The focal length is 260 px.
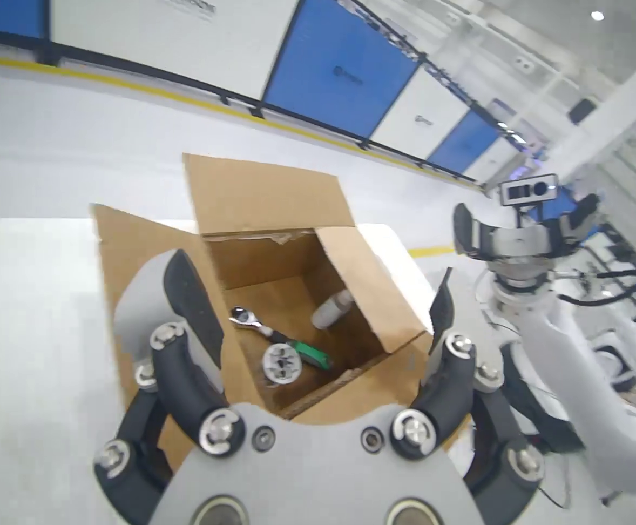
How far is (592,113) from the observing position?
158.59 inches

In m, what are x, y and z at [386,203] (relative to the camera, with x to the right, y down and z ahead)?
(0.718, -0.610, 2.671)

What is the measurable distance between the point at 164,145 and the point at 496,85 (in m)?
6.034

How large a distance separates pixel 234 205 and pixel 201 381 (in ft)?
1.061

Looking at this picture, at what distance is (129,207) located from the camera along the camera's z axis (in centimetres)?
118.6

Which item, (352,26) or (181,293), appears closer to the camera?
(181,293)

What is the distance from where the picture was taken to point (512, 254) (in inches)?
11.39

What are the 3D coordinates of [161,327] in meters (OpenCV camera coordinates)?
(-0.048, 0.020, 0.079)

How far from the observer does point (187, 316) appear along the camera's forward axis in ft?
0.281

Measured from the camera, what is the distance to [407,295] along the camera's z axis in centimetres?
74.2

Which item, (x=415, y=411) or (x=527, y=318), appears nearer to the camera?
(x=415, y=411)

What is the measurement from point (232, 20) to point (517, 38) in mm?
5341

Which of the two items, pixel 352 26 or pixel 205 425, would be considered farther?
pixel 352 26

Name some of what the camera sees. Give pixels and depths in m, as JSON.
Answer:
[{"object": "small white bottle", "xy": [332, 310], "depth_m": 0.461}]

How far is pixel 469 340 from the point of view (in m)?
0.083

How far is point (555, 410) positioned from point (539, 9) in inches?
244.04

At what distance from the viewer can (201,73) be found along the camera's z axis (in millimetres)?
1898

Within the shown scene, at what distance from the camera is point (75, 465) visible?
25.9cm
